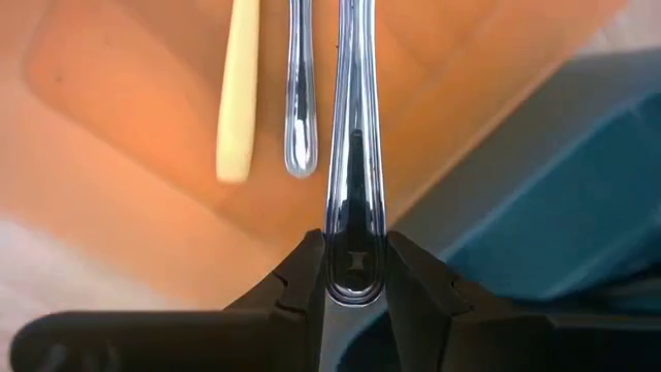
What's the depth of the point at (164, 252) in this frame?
About 8.9 inches.

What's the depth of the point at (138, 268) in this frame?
About 9.1 inches.

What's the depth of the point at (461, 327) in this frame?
About 2.2 inches.

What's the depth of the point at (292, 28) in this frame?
About 6.8 inches.

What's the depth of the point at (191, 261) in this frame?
About 9.1 inches.

